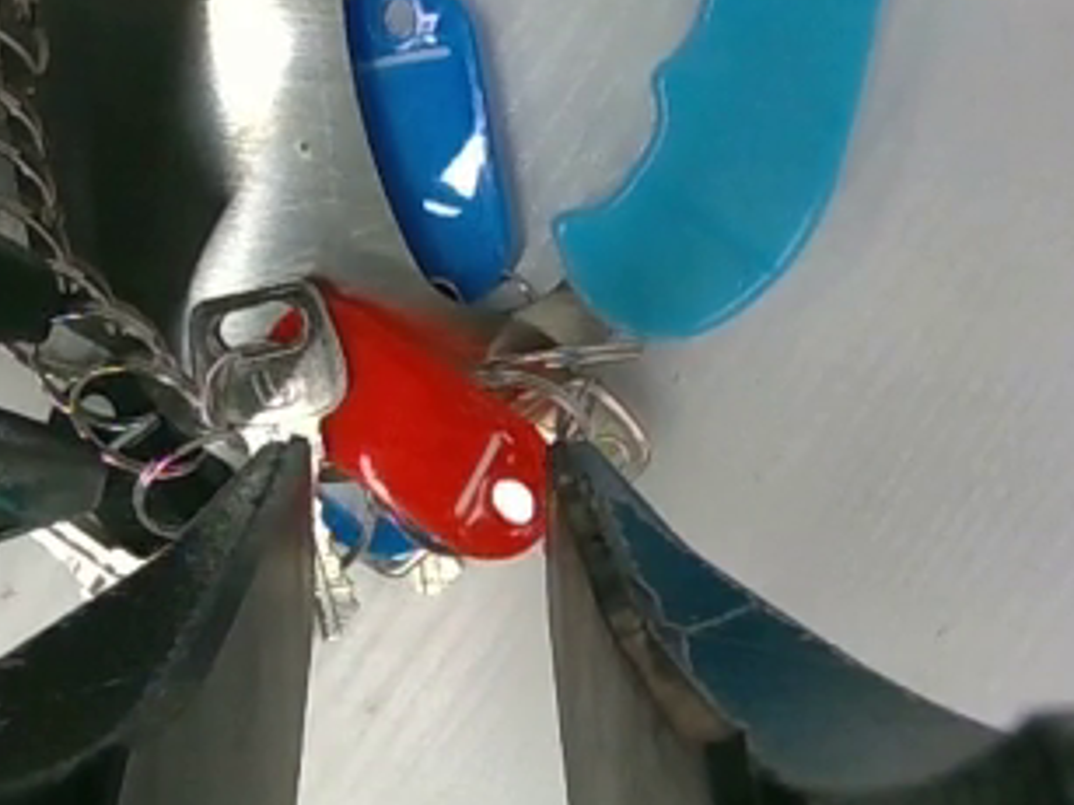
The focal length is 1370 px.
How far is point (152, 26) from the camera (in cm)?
19.8
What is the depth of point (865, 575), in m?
0.214
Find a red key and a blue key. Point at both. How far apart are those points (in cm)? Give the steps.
Red key: at (442, 442), depth ≈ 19.5 cm
Blue key: at (432, 134), depth ≈ 19.7 cm
Difference in the image plane ≈ 4.4 cm
Depth difference = 19.7 − 19.5 = 0.2 cm
Distance = √(difference in the image plane² + depth difference²) = √(4.4² + 0.2²) = 4.4 cm
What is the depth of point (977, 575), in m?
0.213
